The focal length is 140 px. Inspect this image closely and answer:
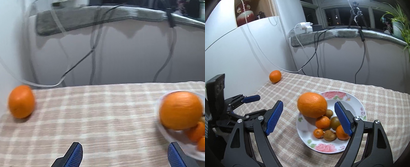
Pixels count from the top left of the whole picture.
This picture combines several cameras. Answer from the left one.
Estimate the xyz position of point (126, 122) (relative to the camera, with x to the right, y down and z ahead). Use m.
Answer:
(0.045, 0.073, 0.254)

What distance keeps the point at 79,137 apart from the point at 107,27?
0.355 metres

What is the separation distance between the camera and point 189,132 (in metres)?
0.192

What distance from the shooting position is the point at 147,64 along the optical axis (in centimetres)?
51.7

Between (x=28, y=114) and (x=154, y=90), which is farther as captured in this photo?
(x=154, y=90)

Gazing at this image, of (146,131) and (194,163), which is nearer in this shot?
(194,163)

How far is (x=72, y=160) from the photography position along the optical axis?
0.091m

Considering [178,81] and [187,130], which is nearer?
[187,130]

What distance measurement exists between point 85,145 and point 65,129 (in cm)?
5.3

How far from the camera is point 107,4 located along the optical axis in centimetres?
44.1

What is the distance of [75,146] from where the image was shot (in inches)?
4.07

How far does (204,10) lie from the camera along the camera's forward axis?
1.543 ft

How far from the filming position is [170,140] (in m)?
0.177

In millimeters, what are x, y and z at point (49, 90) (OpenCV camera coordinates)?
(-143, 13, 357)

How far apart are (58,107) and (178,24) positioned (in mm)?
476

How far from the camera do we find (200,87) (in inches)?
14.05

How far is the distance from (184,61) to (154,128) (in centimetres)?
40.7
